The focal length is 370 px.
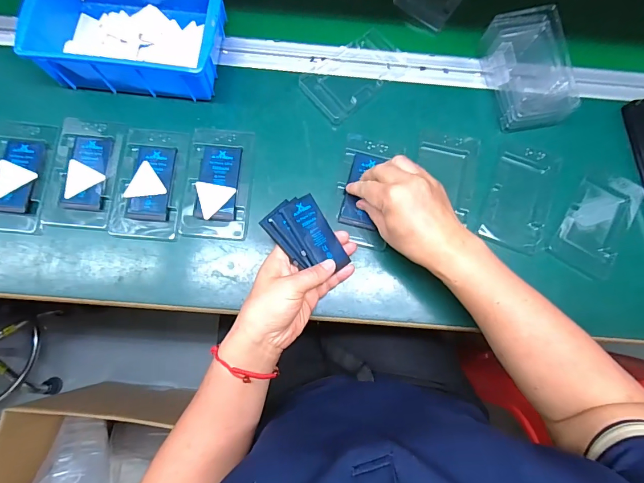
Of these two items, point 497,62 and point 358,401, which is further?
point 497,62

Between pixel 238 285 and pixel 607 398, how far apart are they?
0.356 metres

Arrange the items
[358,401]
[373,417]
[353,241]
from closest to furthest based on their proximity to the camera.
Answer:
[373,417]
[358,401]
[353,241]

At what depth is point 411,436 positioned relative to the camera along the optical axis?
274 millimetres

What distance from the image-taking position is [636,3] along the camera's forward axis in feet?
2.216

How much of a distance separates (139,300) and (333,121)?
0.297 metres

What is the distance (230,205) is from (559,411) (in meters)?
0.379

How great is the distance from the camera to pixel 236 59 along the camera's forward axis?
0.454m

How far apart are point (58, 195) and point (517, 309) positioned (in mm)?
488

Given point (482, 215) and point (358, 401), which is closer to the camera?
point (358, 401)

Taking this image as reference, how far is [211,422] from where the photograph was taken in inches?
13.25

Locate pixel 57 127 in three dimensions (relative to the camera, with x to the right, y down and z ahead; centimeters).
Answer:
(-30.5, -13.2, 42.1)

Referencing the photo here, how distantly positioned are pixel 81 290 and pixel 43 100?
0.786 feet

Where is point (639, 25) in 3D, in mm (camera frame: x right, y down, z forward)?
(596, -406, 687)

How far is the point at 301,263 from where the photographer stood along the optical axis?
36.7 centimetres

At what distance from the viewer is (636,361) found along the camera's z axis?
738 millimetres

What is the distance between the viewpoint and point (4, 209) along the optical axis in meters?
0.396

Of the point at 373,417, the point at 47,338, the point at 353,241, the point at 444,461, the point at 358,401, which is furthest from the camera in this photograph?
the point at 47,338

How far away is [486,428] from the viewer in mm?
289

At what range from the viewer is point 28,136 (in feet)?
1.357

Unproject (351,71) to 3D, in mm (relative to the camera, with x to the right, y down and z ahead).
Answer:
(36, -210, 452)

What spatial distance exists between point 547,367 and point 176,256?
15.04 inches

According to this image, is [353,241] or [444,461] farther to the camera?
[353,241]
